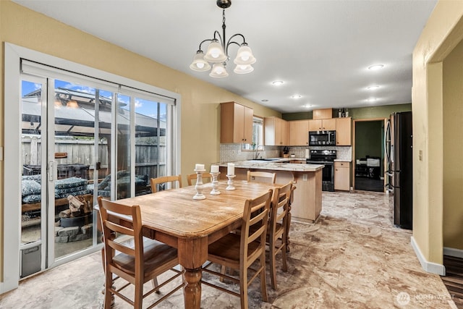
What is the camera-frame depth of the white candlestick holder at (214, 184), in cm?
224.7
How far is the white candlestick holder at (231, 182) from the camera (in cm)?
243.6
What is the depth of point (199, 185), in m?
2.000
